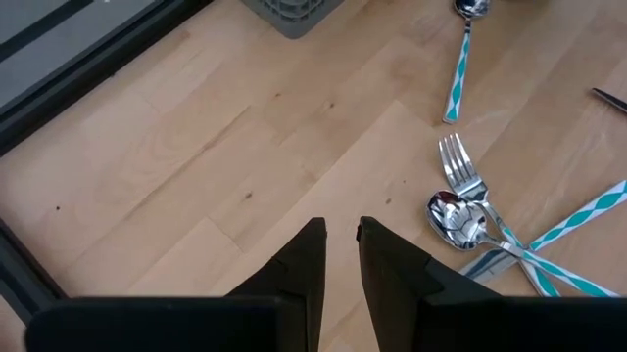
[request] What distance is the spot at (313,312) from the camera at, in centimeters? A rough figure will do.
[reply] ~6 centimeters
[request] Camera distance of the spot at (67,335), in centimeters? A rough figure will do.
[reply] ~4 centimeters
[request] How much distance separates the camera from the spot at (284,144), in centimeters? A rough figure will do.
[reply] ~28 centimeters
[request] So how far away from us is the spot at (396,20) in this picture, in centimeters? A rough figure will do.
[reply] ~33 centimeters
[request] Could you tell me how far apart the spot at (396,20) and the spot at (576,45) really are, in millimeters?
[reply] ~194 millimeters
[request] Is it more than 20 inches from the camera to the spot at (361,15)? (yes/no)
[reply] no
